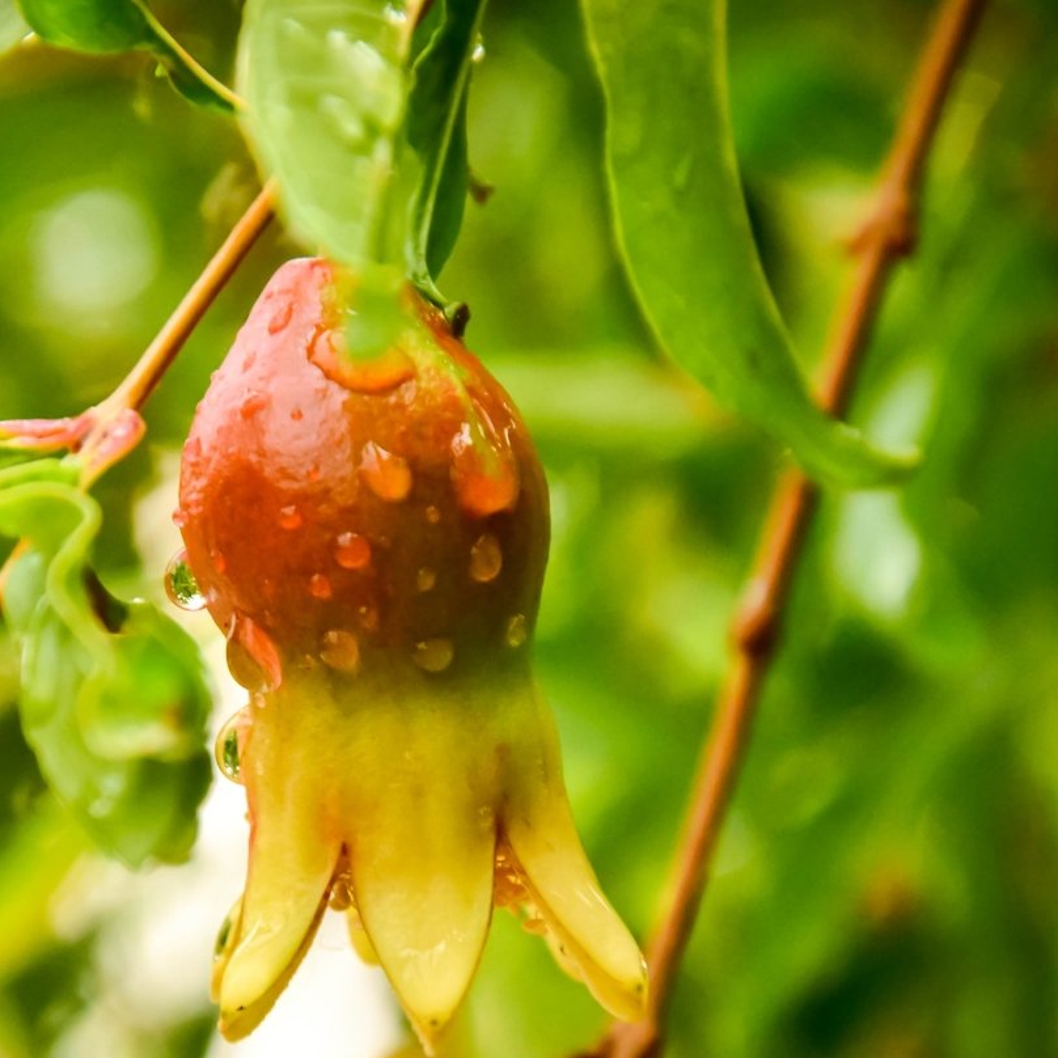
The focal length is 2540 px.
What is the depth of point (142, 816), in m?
0.140
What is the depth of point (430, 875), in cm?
14.7
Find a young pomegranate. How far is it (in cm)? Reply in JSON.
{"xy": [381, 661], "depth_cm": 14.8}
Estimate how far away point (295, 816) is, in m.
0.149
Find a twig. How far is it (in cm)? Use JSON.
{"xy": [109, 453], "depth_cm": 14.7}
